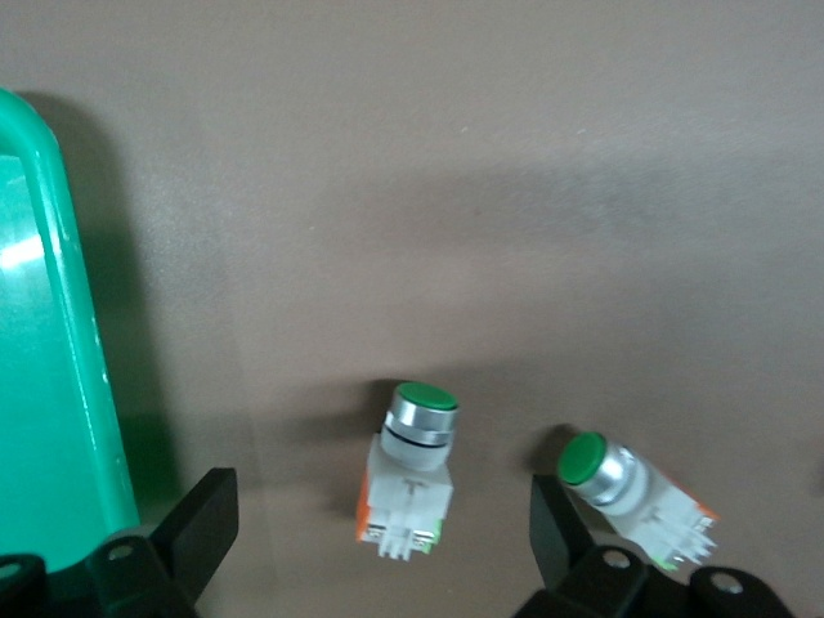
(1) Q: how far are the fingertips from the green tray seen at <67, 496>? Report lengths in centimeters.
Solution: Approximately 14cm.
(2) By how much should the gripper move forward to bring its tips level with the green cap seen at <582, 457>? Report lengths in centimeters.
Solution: 4cm more.
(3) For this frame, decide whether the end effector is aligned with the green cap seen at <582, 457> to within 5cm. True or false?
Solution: false
